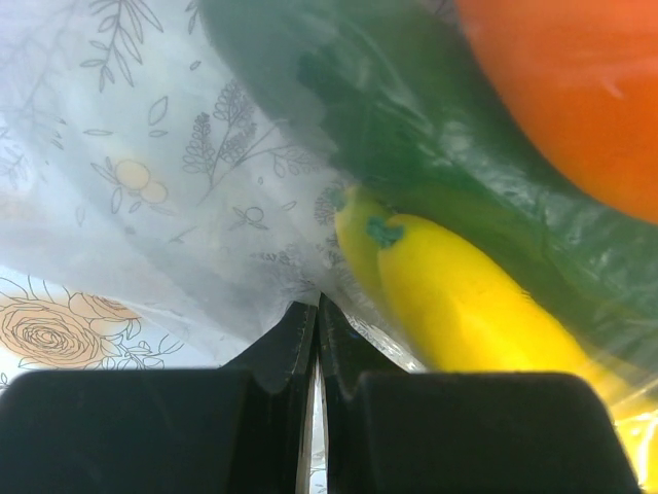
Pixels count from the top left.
[request] Tell me how far into the scene the spot at pixel 243,185 sits, measured from the camera. (Unit: cm)
[reply] Along the camera's viewing axis, the spot at pixel 243,185 is 12.0 cm out.
[request] Camera distance of the spot at pixel 70,189 in cm?
[reply] The spot at pixel 70,189 appears at a camera distance of 11.9 cm.
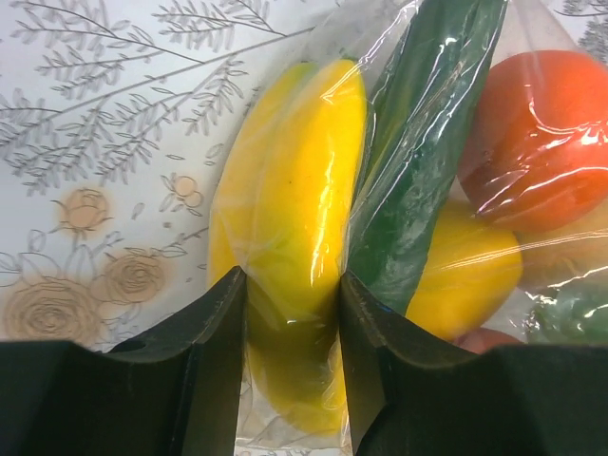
[request] Tell me how far into the scene the spot at pixel 496,99 sits, measured from the camera. (Unit: cm)
[reply] Along the camera's viewing axis, the spot at pixel 496,99 is 14.0 cm out.
[request] Camera distance of the spot at pixel 359,262 in cm?
[reply] The spot at pixel 359,262 appears at a camera distance of 14.8 cm.
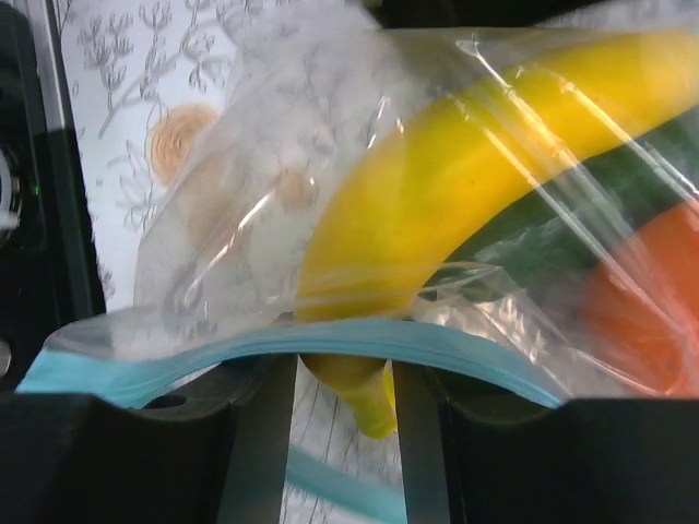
[request] Tell me how far into the scene the spot at pixel 447,228 sits, measured from the camera. (Unit: cm)
[reply] Along the camera's viewing axis, the spot at pixel 447,228 is 13.2 cm out.
[request] Camera distance of the spot at pixel 73,55 in cm?
[reply] The spot at pixel 73,55 appears at a camera distance of 21.1 cm.
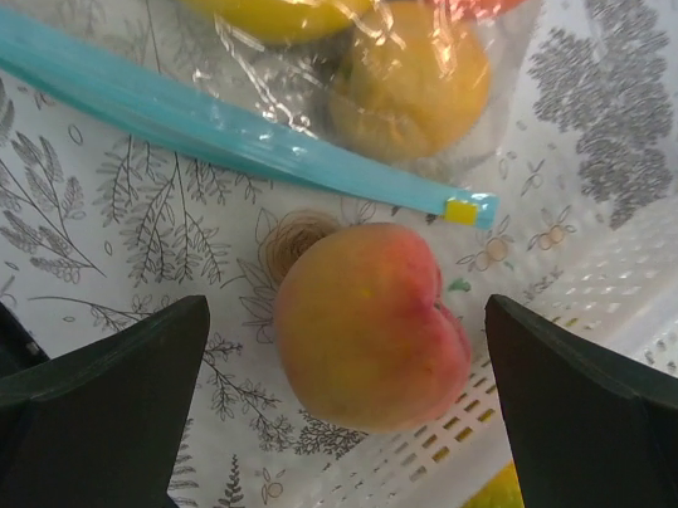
[request] Tell me how far into the scene the spot at pixel 249,263 sits, measured from the camera. (Unit: cm)
[reply] Along the camera's viewing axis, the spot at pixel 249,263 is 22.2 cm out.
[request] Camera distance of the spot at pixel 227,380 in cm?
[reply] The spot at pixel 227,380 appears at a camera distance of 22.8 cm.
